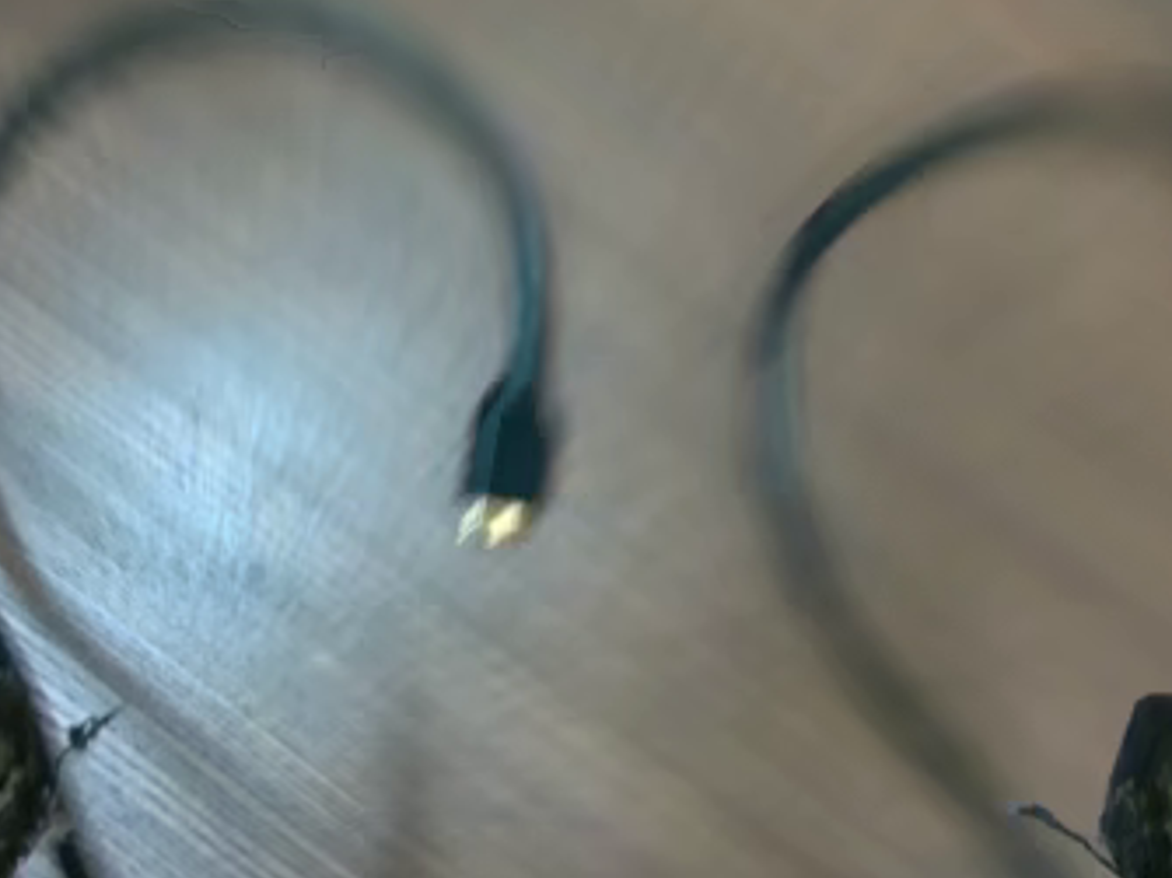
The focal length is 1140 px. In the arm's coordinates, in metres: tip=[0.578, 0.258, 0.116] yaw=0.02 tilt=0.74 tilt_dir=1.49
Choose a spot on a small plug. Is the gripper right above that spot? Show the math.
Small plug: pixel (512, 442)
Where the gripper would land: (521, 702)
Error right in the image ≈ -0.003 m
Error up in the image ≈ 0.050 m
Image right, in the arm's axes = (cos(yaw), sin(yaw)) = (cos(0.02), sin(0.02)) = (1.000, 0.020)
Image up, in the arm's axes = (-sin(yaw), cos(yaw)) = (-0.020, 1.000)
Move = error right × image right + error up × image up = -0.003 × (1.000, 0.020) + 0.050 × (-0.020, 1.000) = (-0.004, 0.050) m
New position = tip + move = (0.578, 0.258) + (-0.004, 0.050) = (0.574, 0.308) m
Distance to move = √((-0.004)² + 0.050²) = 0.050 m
Lined up (within 0.02 m)? 0.050 ≥ 0.02, so no
